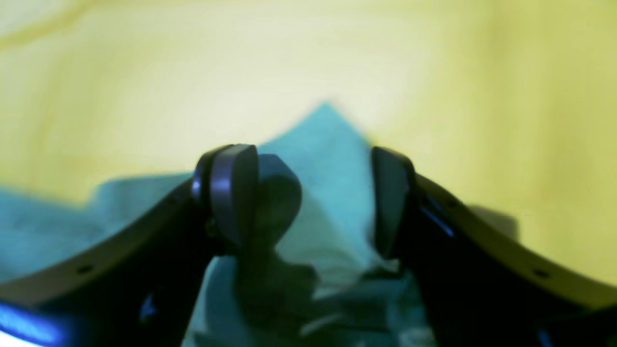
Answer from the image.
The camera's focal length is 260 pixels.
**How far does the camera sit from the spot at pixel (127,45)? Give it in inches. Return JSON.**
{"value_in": 6.3}

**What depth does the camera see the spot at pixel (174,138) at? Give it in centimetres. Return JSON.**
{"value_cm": 14.3}

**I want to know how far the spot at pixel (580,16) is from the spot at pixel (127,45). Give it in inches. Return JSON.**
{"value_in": 9.4}

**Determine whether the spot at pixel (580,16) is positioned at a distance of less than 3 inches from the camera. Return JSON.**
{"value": false}

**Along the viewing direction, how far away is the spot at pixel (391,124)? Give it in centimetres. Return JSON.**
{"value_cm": 12.5}

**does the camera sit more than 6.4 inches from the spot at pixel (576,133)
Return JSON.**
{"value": false}

